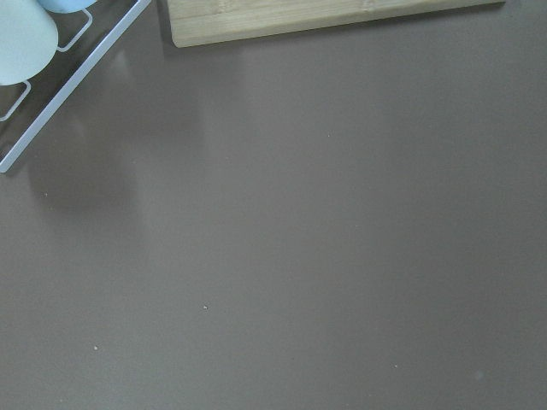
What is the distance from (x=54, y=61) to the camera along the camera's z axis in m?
0.380

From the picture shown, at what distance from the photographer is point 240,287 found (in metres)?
0.375

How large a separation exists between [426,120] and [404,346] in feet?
0.708

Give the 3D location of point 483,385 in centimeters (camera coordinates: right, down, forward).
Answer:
(19.6, 16.7, 37.1)

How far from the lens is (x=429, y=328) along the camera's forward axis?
373 mm

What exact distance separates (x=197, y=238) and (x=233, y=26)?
0.201m

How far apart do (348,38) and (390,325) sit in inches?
10.92

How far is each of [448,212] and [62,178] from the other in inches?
14.51

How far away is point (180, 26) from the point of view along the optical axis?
1.209 ft

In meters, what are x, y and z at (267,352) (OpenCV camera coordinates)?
(-0.006, 0.136, 0.373)

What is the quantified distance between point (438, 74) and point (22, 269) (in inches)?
17.29

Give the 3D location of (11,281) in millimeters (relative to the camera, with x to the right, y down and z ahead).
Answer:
(-249, 70, 375)

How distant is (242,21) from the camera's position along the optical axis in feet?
1.209

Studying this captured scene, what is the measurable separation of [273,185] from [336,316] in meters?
0.137

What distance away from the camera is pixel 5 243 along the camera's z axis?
1.236ft

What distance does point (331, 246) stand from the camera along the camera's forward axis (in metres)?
0.377

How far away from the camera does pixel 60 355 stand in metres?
0.372

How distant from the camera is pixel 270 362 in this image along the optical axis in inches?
14.65
